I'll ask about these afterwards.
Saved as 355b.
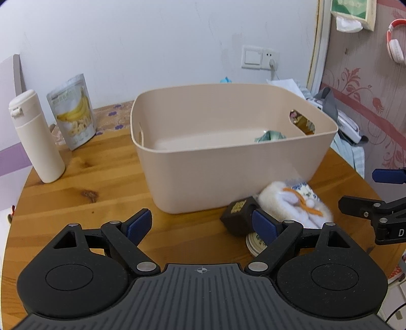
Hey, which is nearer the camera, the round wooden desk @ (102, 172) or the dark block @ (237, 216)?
dark block
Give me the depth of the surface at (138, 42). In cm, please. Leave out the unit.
46.7
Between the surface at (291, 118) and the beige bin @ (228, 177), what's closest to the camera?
beige bin @ (228, 177)
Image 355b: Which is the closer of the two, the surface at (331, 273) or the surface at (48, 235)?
surface at (331, 273)
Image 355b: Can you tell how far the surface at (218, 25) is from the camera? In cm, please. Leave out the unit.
50.6
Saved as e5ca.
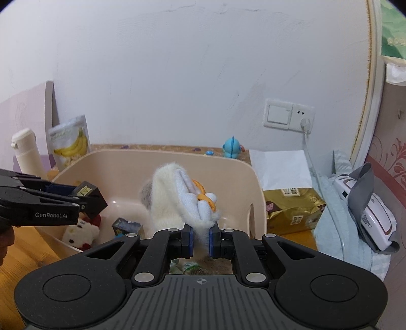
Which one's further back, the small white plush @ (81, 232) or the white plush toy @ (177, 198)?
small white plush
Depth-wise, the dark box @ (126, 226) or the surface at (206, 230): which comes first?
surface at (206, 230)
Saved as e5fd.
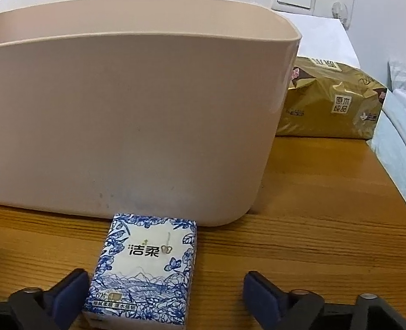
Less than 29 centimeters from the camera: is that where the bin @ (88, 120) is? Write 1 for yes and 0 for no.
1
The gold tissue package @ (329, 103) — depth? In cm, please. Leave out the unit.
28.0
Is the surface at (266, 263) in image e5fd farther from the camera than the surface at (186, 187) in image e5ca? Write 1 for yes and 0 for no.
1
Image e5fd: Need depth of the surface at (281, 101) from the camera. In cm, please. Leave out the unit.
14.4
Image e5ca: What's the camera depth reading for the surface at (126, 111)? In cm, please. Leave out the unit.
57.1
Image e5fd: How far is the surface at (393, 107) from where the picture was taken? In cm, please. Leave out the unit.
37.0
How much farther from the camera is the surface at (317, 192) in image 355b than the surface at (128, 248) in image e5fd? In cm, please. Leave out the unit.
14.2
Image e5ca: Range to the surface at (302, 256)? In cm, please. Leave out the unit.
7.1
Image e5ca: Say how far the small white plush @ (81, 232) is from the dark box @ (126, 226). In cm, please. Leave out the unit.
7.6
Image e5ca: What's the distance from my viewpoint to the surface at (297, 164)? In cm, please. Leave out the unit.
33.7
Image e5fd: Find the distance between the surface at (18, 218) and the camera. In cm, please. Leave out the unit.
18.2
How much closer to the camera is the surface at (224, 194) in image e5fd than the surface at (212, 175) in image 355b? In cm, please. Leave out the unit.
3.5
